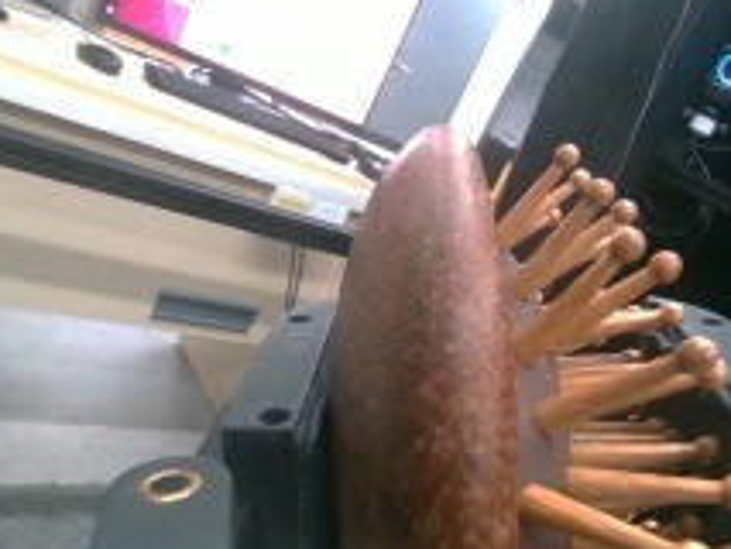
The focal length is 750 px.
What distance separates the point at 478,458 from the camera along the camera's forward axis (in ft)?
0.23

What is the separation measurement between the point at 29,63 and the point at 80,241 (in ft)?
1.01

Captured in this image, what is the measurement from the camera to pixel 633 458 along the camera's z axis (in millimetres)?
93

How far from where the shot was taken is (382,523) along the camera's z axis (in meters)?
0.07

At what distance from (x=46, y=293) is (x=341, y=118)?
2.518 feet

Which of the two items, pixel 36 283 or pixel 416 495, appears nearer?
pixel 416 495

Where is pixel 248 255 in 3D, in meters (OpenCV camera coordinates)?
(-0.224, -0.035, 1.478)

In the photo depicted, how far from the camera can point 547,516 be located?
0.08m

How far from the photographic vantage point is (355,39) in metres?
1.70

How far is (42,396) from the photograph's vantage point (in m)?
1.67

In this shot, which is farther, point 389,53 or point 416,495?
point 389,53

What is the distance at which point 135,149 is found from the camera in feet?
3.96

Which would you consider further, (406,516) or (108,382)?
(108,382)

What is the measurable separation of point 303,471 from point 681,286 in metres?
1.43

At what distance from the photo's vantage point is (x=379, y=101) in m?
1.79

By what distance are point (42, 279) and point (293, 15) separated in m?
0.75

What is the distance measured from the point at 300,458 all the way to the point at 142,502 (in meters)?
0.02

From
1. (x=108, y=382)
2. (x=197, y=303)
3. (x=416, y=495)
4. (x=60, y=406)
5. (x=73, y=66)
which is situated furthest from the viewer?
(x=108, y=382)

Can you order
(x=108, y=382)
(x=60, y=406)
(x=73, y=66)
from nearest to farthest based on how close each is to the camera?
(x=73, y=66) < (x=60, y=406) < (x=108, y=382)

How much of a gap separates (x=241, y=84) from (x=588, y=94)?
2.476ft

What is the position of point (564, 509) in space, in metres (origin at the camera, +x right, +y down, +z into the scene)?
(0.023, 0.027, 0.082)

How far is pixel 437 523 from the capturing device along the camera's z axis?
0.230 ft

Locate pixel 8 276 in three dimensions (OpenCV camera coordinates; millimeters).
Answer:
(-602, 5, 1311)
